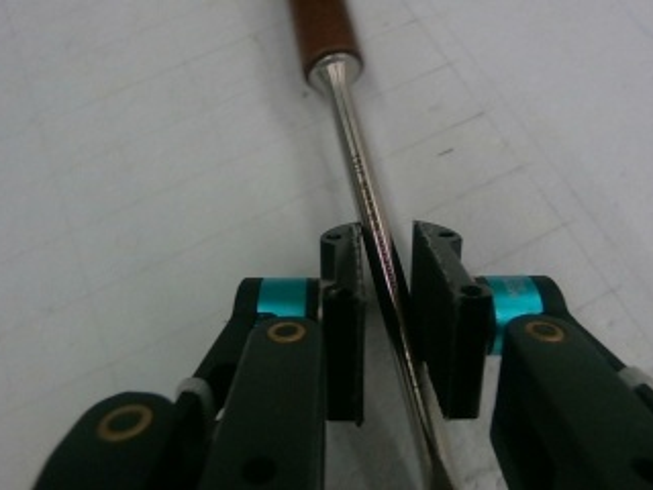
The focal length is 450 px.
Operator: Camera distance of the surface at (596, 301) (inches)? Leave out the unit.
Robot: 4.2
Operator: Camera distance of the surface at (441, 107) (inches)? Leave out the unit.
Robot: 5.0
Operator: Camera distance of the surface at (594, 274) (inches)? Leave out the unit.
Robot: 4.3
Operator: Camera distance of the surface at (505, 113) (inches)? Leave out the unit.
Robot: 4.9
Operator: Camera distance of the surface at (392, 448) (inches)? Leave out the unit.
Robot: 3.9
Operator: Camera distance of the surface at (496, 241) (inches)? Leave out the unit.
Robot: 4.5
